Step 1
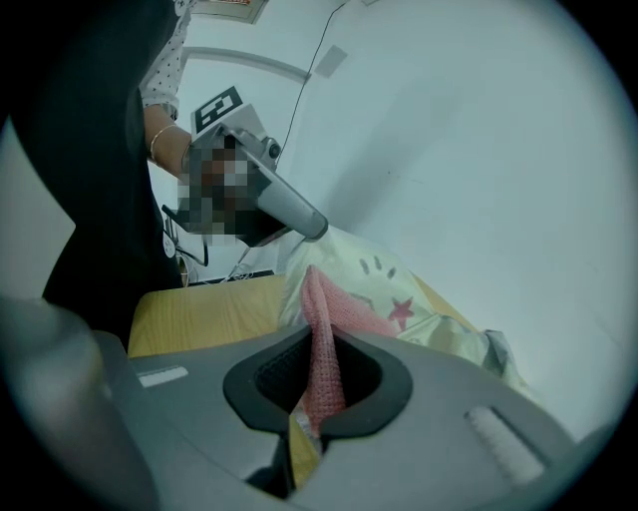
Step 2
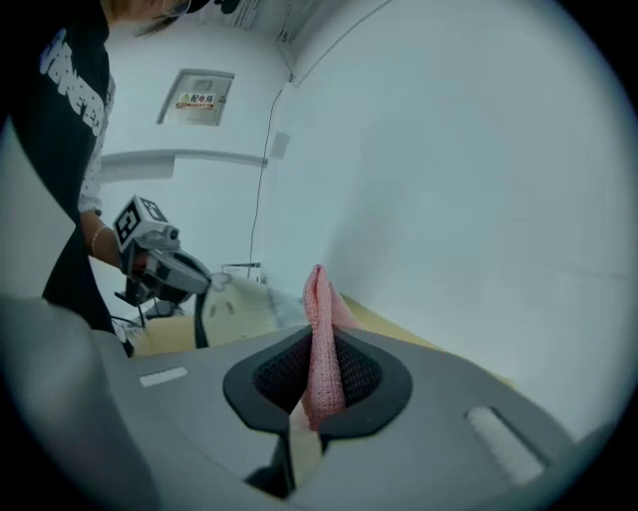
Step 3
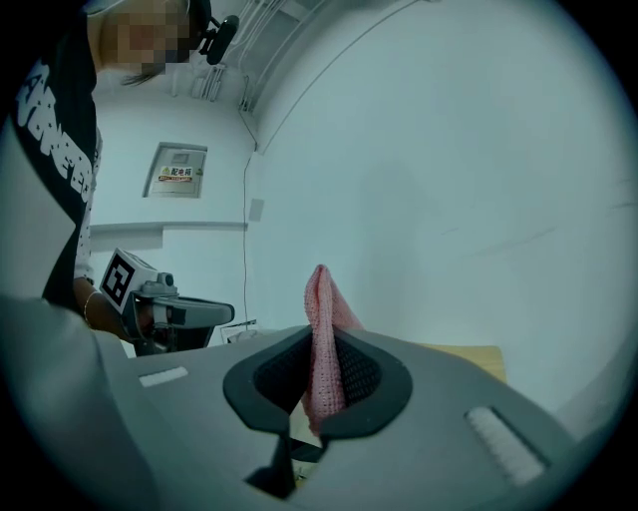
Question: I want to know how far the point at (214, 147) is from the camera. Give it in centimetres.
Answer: 105.2

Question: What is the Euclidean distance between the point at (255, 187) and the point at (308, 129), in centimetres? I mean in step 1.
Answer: 94.5

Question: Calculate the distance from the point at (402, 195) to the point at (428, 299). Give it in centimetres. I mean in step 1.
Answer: 31.0

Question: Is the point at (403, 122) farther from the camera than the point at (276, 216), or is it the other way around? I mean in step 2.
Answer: point at (276, 216)

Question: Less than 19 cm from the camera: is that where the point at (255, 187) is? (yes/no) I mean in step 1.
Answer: yes

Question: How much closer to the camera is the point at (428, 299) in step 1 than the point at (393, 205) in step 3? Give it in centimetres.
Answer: 8.6

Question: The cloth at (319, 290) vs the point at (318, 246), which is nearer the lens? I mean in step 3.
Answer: cloth at (319, 290)

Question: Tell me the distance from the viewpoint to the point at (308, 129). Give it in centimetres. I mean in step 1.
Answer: 75.3

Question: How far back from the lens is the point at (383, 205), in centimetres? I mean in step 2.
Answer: 38.8

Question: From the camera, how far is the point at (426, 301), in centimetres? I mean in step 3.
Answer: 34.2

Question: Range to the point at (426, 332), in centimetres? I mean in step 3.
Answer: 33.7

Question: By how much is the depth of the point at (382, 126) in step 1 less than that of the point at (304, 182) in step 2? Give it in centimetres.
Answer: 31.8

